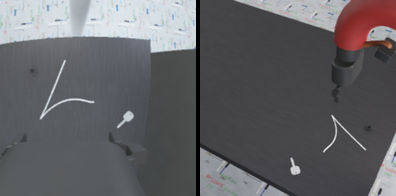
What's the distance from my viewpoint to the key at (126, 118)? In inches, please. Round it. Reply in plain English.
18in from the camera.
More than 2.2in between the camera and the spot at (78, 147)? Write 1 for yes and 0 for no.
1
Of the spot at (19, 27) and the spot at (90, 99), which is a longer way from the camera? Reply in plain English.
I'd go with the spot at (19, 27).
